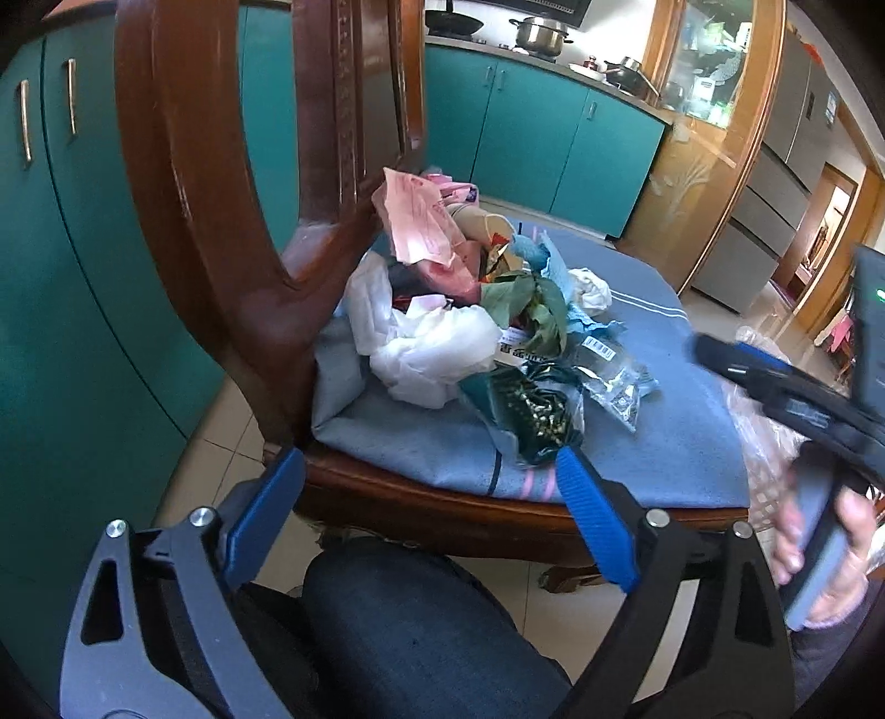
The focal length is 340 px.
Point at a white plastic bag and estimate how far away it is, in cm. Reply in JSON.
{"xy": [422, 350], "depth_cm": 18.6}
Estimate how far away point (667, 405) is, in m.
0.256
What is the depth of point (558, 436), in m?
0.183
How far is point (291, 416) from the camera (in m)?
0.169
